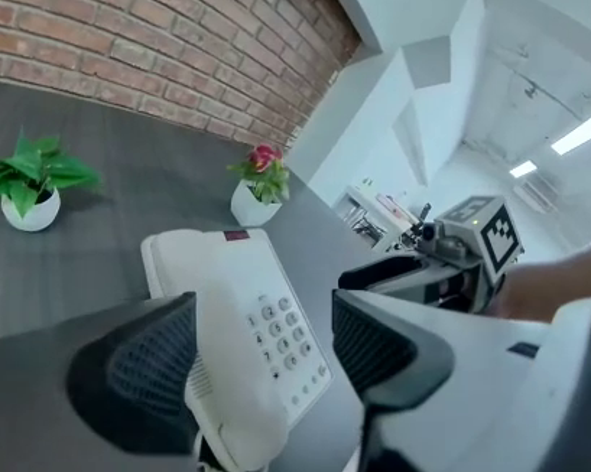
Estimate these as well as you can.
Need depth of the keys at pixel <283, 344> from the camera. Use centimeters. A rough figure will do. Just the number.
22

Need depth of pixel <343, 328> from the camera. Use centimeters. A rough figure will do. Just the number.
9

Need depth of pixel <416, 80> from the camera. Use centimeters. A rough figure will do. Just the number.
91

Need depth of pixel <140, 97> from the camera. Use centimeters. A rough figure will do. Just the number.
42

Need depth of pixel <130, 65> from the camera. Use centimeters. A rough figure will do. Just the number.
34

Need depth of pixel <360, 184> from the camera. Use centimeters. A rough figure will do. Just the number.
194

